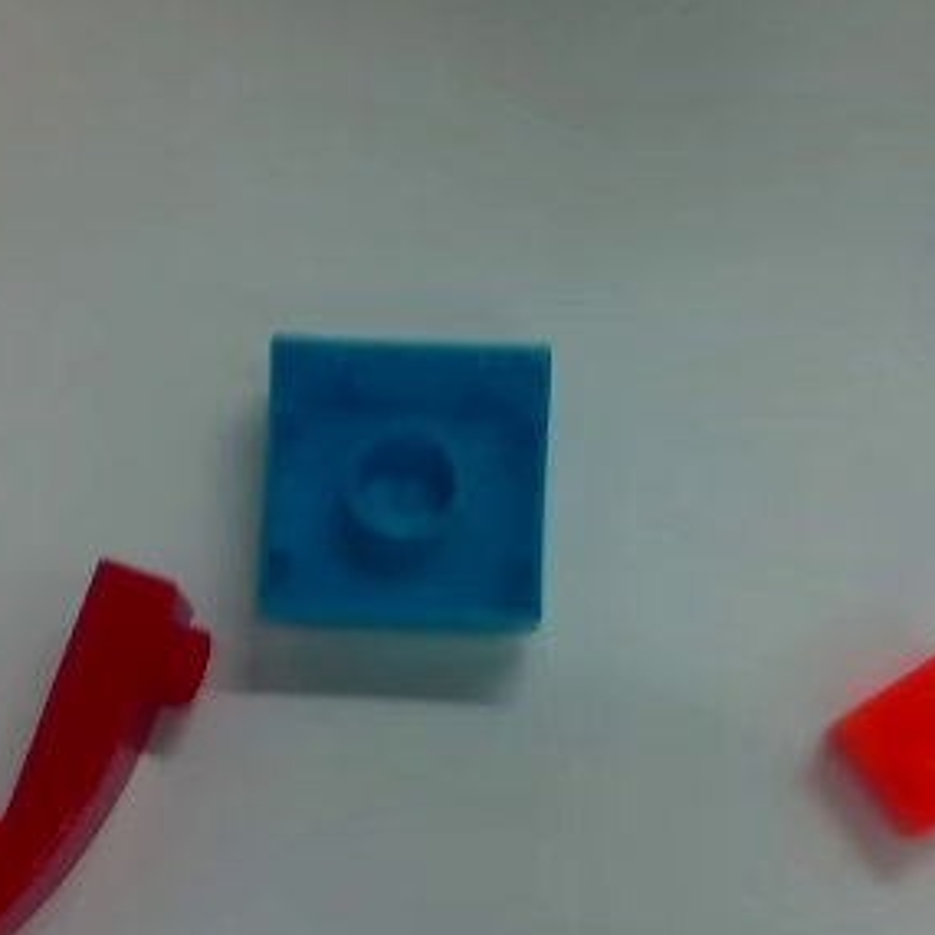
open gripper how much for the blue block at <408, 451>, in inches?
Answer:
1.2 in
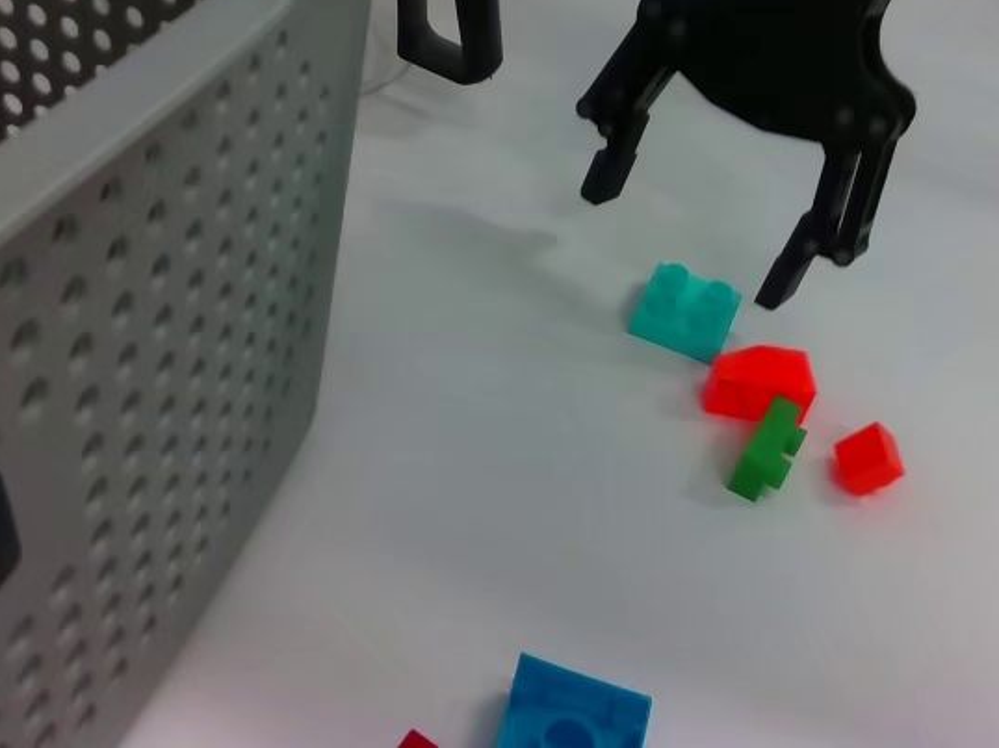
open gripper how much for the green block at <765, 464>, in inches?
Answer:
0.5 in
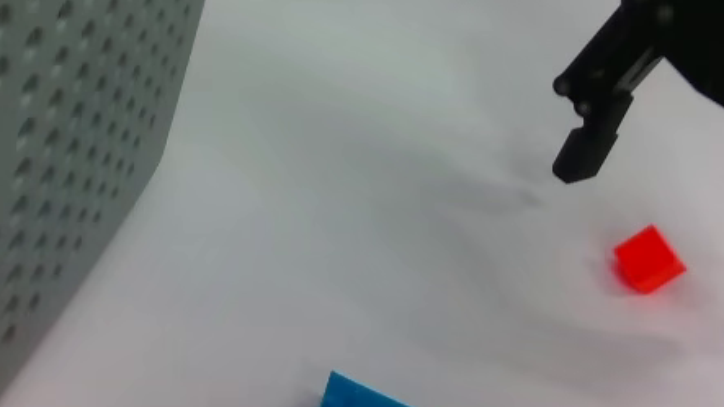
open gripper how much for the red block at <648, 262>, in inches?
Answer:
0.7 in
